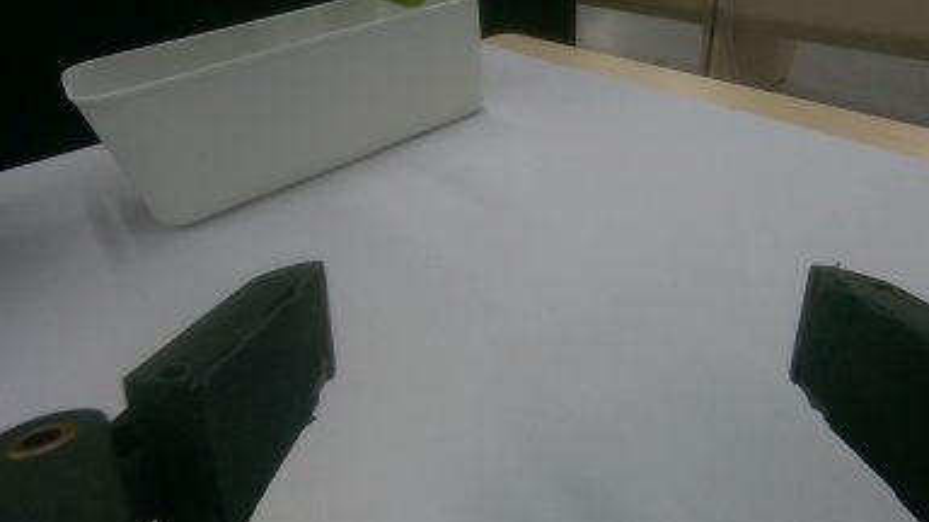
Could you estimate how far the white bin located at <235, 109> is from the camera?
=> 33.1 centimetres
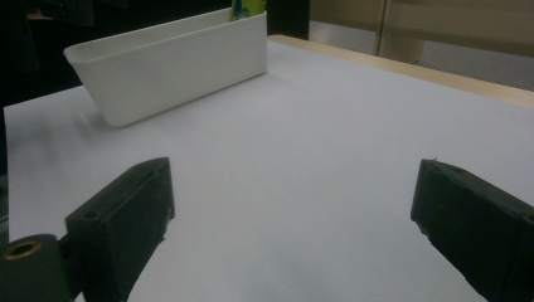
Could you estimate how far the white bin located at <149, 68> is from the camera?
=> 34.7 centimetres
